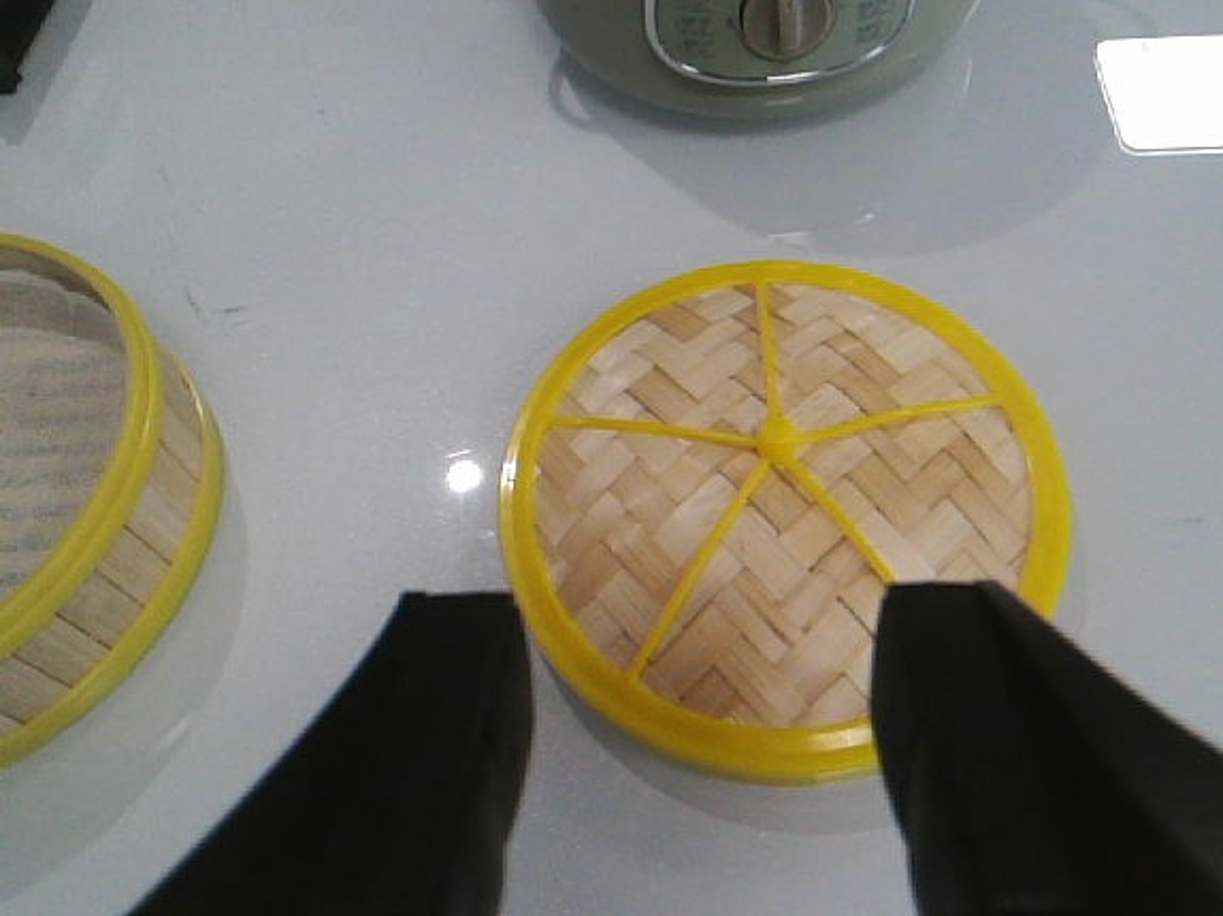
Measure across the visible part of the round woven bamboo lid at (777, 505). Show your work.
Actual span ~ 21.7 cm
Opposite edges: (576, 687), (971, 331)
Span in the image = sqrt((971 - 576)**2 + (687 - 331)**2) = 532 px
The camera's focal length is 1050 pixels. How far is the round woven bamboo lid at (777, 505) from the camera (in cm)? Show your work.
Depth = focal length * actual span / span in the image = 1050 * 21.7 / 532 = 42.8 cm
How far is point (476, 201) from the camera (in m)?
0.532
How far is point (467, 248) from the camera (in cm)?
51.5
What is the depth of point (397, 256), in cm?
51.4
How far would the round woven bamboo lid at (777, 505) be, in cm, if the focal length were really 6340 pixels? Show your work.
Depth = focal length * actual span / span in the image = 6340 * 21.7 / 532 = 258.6 cm
